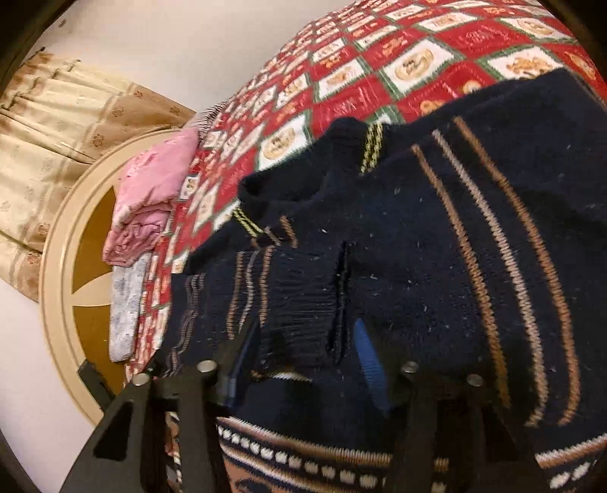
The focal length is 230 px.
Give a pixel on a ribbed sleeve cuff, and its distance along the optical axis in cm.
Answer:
(303,303), 14.8 cm

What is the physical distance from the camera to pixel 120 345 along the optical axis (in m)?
0.598

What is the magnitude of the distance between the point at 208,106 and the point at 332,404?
1.849m

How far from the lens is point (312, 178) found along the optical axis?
0.188 m

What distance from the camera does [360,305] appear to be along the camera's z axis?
124mm

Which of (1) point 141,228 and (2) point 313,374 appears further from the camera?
(1) point 141,228

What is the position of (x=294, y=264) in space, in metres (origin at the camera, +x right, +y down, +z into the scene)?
(-0.008, 0.003, 0.160)

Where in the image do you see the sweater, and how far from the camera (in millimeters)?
(436, 235), 106 millimeters

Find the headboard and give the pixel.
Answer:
[76,265]

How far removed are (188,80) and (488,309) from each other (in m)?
1.853

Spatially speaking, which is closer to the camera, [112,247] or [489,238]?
[489,238]

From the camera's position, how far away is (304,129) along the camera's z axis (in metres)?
0.256

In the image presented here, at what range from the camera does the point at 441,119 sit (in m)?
0.112

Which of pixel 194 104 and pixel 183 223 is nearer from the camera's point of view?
pixel 183 223

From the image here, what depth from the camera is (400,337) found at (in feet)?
0.332

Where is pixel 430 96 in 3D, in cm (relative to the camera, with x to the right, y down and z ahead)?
(10.7, -14.1, 14.3)

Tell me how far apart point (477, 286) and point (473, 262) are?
11mm

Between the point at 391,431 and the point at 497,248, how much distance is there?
0.103 m

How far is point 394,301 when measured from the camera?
0.364ft

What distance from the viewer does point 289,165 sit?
0.213 metres
